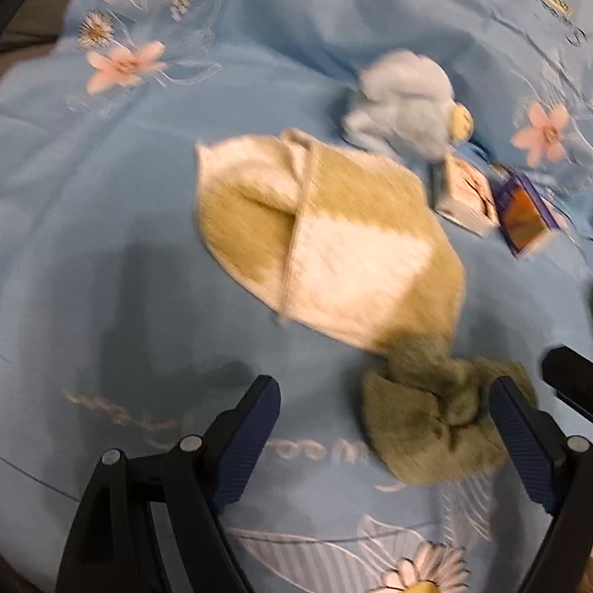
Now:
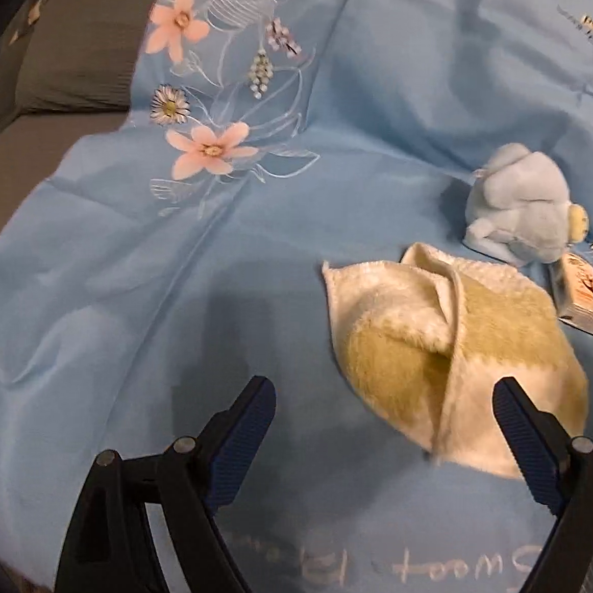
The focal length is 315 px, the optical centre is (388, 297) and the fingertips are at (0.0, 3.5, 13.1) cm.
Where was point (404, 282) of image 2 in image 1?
[267, 154]
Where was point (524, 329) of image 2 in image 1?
[380, 195]
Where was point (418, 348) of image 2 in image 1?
[269, 207]
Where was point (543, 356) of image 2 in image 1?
[400, 222]
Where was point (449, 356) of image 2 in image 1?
[296, 212]
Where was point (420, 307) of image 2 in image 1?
[275, 171]
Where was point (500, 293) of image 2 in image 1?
[362, 166]
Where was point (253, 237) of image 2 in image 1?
[145, 129]
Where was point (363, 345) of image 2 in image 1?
[216, 202]
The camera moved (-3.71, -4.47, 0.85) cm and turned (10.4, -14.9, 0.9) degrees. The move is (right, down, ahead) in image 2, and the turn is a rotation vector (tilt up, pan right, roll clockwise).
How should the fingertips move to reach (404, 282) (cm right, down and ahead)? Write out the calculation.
Same point in image 1: (267, 154)
Lens distortion: too large to triangulate
Depth ≈ 18.1 cm
Right of the camera = (x - centre x) · depth / focal length = (404 - 388) · 18.1 / 315 = 0.9 cm
Down from the camera = (y - centre y) · depth / focal length = (282 - 297) · 18.1 / 315 = -0.9 cm
Offset = (right, down, depth) - fingertips = (0.9, -0.9, 18.1) - (0.0, 3.5, 13.1) = (0.9, -4.4, 5.0) cm
Between the fingers? no
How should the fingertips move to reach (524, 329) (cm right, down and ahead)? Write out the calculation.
Same point in image 1: (380, 195)
Lens distortion: too large to triangulate
Depth ≈ 16.9 cm
Right of the camera ≈ 7.9 cm
Down from the camera ≈ 1.9 cm
Offset = (right, down, depth) - fingertips = (7.9, 1.9, 16.9) - (0.0, 3.5, 13.1) = (7.9, -1.6, 3.8) cm
Between the fingers? no
